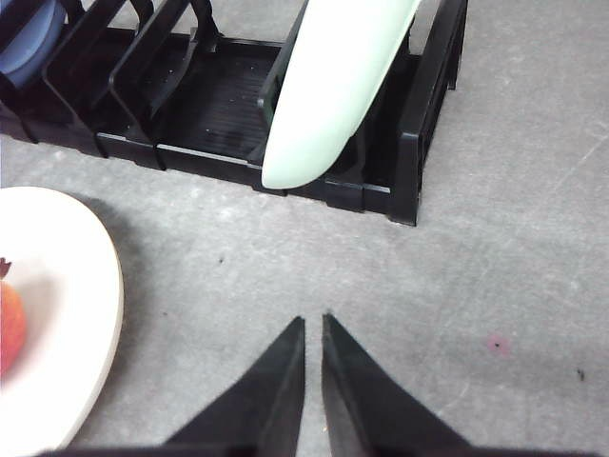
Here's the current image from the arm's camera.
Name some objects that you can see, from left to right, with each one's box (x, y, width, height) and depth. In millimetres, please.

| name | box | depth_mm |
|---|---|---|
| white plate | [0, 188, 123, 269] | 277 |
| blue plate | [0, 0, 66, 88] | 320 |
| black dish rack | [0, 0, 467, 225] | 290 |
| white plate | [262, 0, 160, 189] | 127 |

